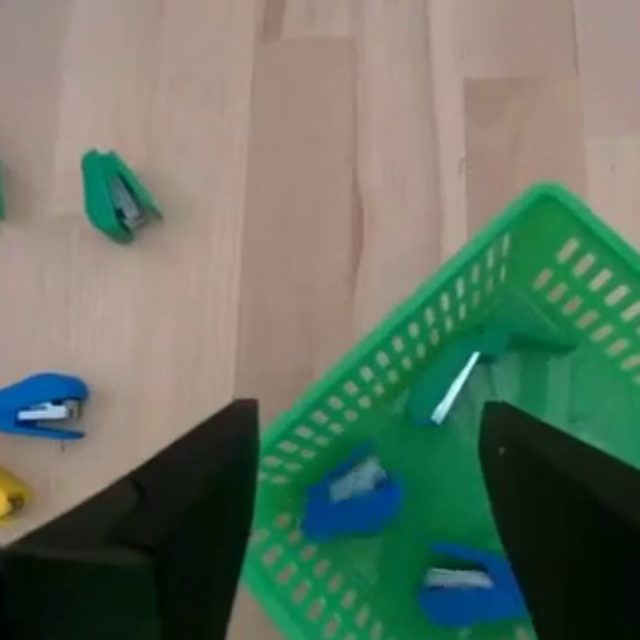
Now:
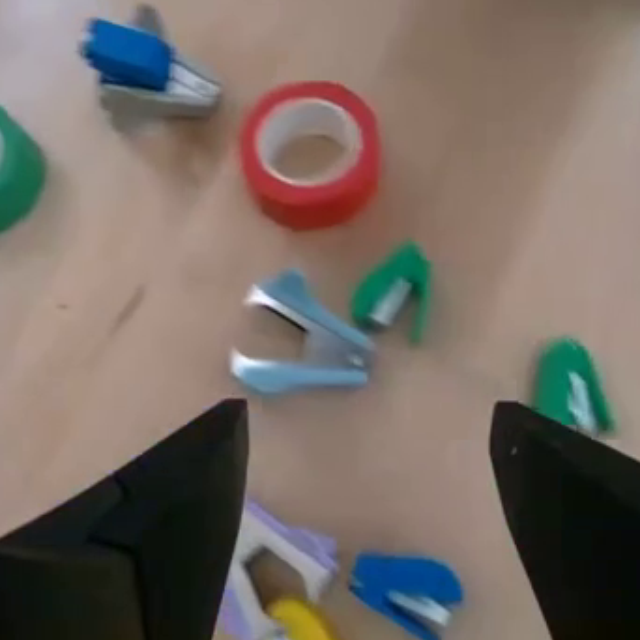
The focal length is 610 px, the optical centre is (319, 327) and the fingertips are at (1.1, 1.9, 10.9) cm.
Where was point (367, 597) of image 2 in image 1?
[3, 427]
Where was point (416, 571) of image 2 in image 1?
[32, 388]
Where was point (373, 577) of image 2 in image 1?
out of view
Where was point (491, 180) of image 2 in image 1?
[23, 56]
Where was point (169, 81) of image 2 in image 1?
out of view
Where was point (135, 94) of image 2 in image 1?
out of view
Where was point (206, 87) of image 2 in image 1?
out of view
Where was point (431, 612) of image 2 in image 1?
[51, 413]
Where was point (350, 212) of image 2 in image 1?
out of view
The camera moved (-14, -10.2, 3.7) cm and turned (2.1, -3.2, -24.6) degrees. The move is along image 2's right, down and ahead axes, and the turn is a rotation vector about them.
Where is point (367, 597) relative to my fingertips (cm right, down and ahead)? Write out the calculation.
Match in image 1: (3, 427)
Lens distortion: small
With the camera's turn undone = (3, 427) rotated by (-2.1, 3.2, 24.6) degrees = (26, 316)
Parallax in x = 26 - 367 = -341 px
Pixels from centre = 26 - 319 = -293 px
Depth = (focal length × move right - pixels from centre × move ahead) / parallax = (610 × (-14) - (-293) × 3.7) / (-341) = (-8540 - (-1084.1)) / (-341) = -7455.9 / (-341) = 21.9 cm
Right of the camera = (x - centre x) × depth / focal length = (367 - 319) × 21.9 / 610 = 1.7 cm
Down from the camera = (y - centre y) × depth / focal length = (597 - 327) × 21.9 / 610 = 9.7 cm
Offset = (right, down, depth) - fingertips = (1.7, 9.7, 21.9) - (1.1, 1.9, 10.9) = (0.6, 7.8, 11.0) cm
Would closing now pinch that exact spot? no
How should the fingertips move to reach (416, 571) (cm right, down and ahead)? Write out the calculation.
Match in image 1: (32, 388)
Lens distortion: small
With the camera's turn undone = (32, 388) rotated by (-2.1, 3.2, 24.6) degrees = (67, 293)
Parallax in x = 67 - 416 = -349 px
Pixels from centre = 67 - 319 = -252 px
Depth = (focal length × move right - pixels from centre × move ahead) / parallax = (610 × (-14) - (-252) × 3.7) / (-349) = (-8540 - (-932.4)) / (-349) = -7607.6 / (-349) = 21.8 cm
Right of the camera = (x - centre x) × depth / focal length = (416 - 319) × 21.8 / 610 = 3.5 cm
Down from the camera = (y - centre y) × depth / focal length = (571 - 327) × 21.8 / 610 = 8.7 cm
Offset = (right, down, depth) - fingertips = (3.5, 8.7, 21.8) - (1.1, 1.9, 10.9) = (2.4, 6.8, 10.9) cm
Would closing now pinch that exact spot? no
